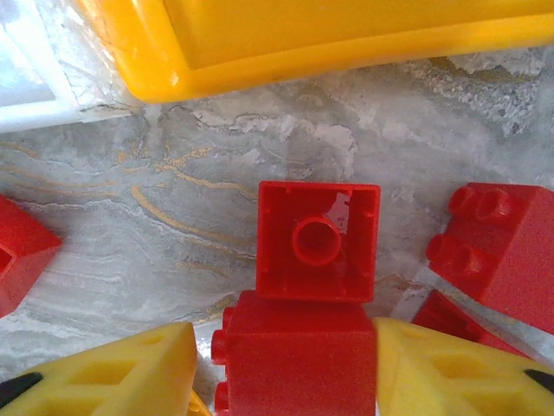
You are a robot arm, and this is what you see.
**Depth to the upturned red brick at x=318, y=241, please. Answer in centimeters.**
9.2 cm

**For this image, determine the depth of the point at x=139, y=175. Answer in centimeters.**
11.3 cm

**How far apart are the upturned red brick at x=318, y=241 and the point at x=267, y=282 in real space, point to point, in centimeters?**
1.8 cm

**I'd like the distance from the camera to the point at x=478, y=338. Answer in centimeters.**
8.9 cm

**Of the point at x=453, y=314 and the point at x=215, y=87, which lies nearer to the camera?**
the point at x=215, y=87

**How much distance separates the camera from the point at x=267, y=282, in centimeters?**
9.2 cm

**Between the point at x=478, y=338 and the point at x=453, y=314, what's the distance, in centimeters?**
1.5 cm

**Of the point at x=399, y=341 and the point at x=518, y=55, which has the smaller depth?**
the point at x=399, y=341

